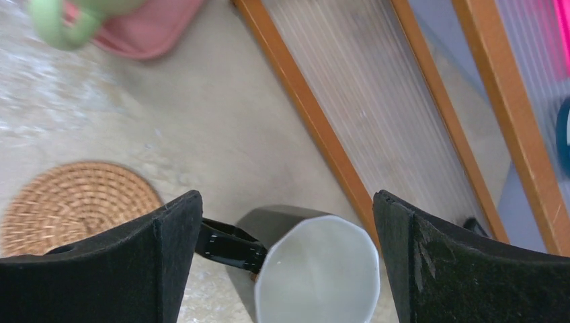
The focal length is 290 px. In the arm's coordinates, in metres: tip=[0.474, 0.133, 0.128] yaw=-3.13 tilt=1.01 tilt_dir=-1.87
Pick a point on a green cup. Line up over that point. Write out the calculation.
Green cup: at (66, 37)
Going straight down, the gripper lands at: (229, 189)
Error right in the picture ~ -0.104 m
Error up in the picture ~ 0.080 m
Picture right, in the arm's axes = (cos(yaw), sin(yaw)) = (cos(-3.13), sin(-3.13)) = (-1.000, -0.012)
Picture up, in the arm's axes = (-sin(yaw), cos(yaw)) = (0.012, -1.000)
Move = error right * picture right + error up * picture up = -0.104 * (-1.000, -0.012) + 0.080 * (0.012, -1.000) = (0.105, -0.079) m
Target = tip + move = (0.474, 0.133) + (0.105, -0.079) = (0.579, 0.054) m
Distance to move = sqrt(0.105**2 + (-0.079)**2) = 0.131 m
Lined up before moving (within 0.02 m)? 0.131 >= 0.02, so no
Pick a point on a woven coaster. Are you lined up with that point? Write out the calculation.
Woven coaster: at (84, 198)
Going straight down, the gripper lands at: (229, 189)
Error right in the picture ~ -0.106 m
Error up in the picture ~ -0.005 m
Picture right, in the arm's axes = (cos(yaw), sin(yaw)) = (cos(-3.13), sin(-3.13)) = (-1.000, -0.012)
Picture up, in the arm's axes = (-sin(yaw), cos(yaw)) = (0.012, -1.000)
Move = error right * picture right + error up * picture up = -0.106 * (-1.000, -0.012) + (-0.005) * (0.012, -1.000) = (0.106, 0.006) m
Target = tip + move = (0.474, 0.133) + (0.106, 0.006) = (0.580, 0.139) m
Distance to move = sqrt(0.106**2 + 0.006**2) = 0.106 m
Lined up (within 0.02 m)? 0.106 >= 0.02, so no
